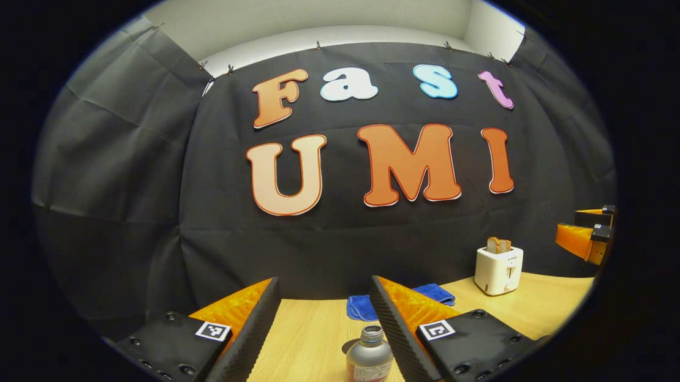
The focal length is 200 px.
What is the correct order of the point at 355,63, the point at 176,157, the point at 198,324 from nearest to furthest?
the point at 198,324
the point at 176,157
the point at 355,63

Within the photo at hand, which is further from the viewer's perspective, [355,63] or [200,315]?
[355,63]

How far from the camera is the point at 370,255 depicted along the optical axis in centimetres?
61.3

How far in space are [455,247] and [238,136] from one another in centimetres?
99.5

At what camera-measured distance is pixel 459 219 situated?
0.608 metres

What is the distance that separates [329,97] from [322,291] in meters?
0.858

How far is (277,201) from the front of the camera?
2.107 ft

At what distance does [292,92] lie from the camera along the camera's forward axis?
0.760m

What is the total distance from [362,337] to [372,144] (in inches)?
24.21

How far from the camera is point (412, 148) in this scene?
644 millimetres

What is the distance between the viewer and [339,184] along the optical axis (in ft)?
2.101

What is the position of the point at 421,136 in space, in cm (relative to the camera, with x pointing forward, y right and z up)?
(64.8, 29.8, 22.6)

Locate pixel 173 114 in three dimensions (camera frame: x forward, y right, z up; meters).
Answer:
(0.577, -0.739, 0.406)

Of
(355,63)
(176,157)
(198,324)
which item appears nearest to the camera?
(198,324)

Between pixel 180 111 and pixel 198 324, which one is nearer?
pixel 198 324

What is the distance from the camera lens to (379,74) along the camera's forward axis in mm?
754

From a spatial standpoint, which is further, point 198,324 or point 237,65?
point 237,65

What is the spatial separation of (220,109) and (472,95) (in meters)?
1.217

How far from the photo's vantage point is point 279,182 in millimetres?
660

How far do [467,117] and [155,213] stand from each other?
50.28 inches

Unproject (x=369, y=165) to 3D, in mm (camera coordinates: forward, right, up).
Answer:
(644, 100, 96)

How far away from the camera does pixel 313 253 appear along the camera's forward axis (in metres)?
0.616

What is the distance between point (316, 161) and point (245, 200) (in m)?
0.300
